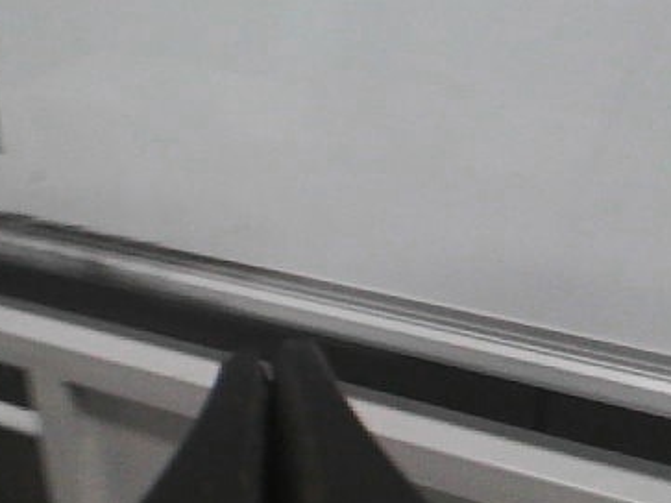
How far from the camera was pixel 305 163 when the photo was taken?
10.94 inches

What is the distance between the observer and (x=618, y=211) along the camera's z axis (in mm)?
246

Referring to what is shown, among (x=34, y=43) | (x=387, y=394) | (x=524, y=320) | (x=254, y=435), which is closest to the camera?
(x=254, y=435)

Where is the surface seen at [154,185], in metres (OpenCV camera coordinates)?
(-0.062, -0.022, 0.308)

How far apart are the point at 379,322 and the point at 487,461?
0.057 metres

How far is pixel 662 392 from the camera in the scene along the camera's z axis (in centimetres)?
26.5

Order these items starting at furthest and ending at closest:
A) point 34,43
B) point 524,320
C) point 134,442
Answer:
point 134,442 → point 34,43 → point 524,320

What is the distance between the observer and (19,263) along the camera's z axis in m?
0.355

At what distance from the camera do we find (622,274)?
255 millimetres

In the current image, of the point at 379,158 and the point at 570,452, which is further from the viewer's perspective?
the point at 570,452

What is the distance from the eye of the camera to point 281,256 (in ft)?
0.985

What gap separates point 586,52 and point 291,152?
9.3 cm

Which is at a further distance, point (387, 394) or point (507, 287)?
point (387, 394)

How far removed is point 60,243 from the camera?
0.339 m

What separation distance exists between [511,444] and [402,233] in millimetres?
83

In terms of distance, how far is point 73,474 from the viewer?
41.1 cm

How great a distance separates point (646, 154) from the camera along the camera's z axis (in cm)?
23.5

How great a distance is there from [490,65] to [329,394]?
6.28 inches

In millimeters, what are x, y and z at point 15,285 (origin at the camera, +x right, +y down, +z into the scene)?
(-133, 14, 371)

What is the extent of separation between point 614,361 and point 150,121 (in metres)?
0.161

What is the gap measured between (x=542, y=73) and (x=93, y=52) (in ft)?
0.474

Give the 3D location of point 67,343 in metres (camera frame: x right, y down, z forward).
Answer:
(-0.109, 0.037, 0.366)

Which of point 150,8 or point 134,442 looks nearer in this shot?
point 150,8
